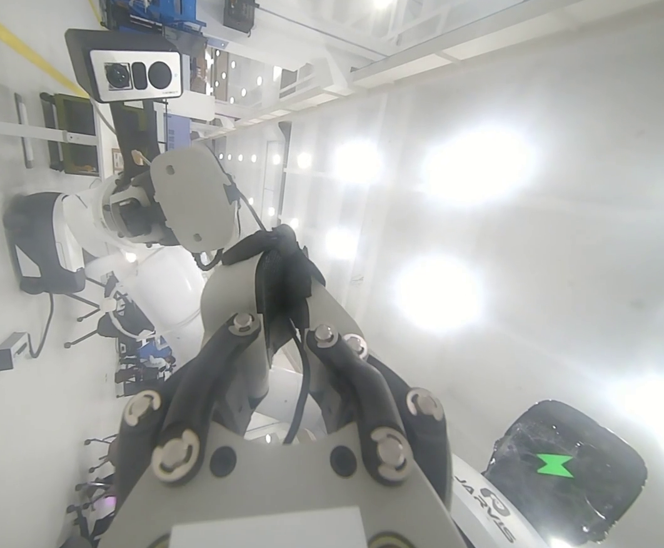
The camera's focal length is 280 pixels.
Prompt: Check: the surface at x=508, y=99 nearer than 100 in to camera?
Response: no

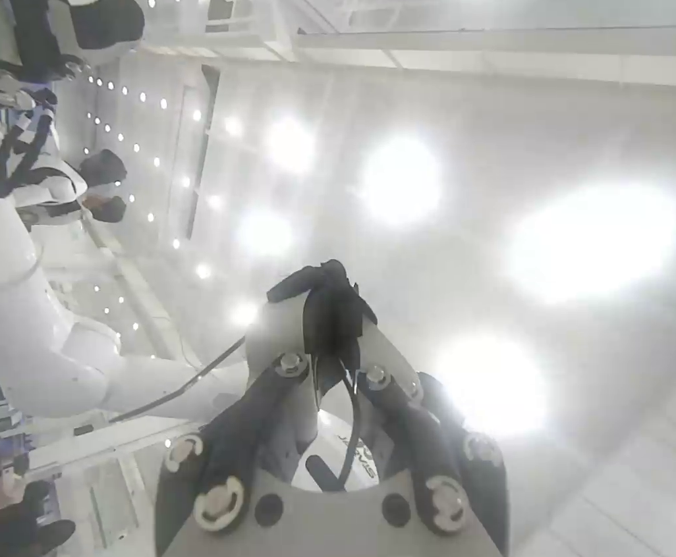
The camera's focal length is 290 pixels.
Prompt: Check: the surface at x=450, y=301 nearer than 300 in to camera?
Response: yes

